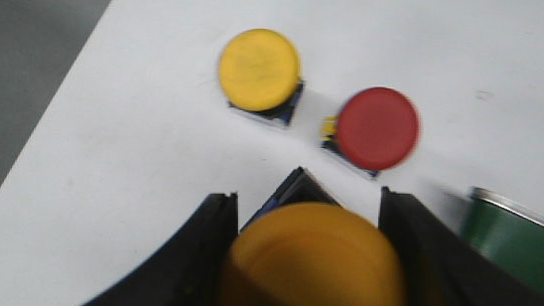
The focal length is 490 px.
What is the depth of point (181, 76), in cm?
29.4
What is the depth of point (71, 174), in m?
0.283
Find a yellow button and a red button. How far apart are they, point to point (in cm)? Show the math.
Yellow button: at (258, 61), depth ≈ 21.8 cm
Red button: at (377, 121), depth ≈ 21.5 cm
Difference across the image ≈ 6.0 cm
Depth difference = 21.8 - 21.5 = 0.3 cm
Distance = √(difference across the image² + depth difference²) = √(6.0² + 0.3²) = 6.0 cm
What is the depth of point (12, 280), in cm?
27.3
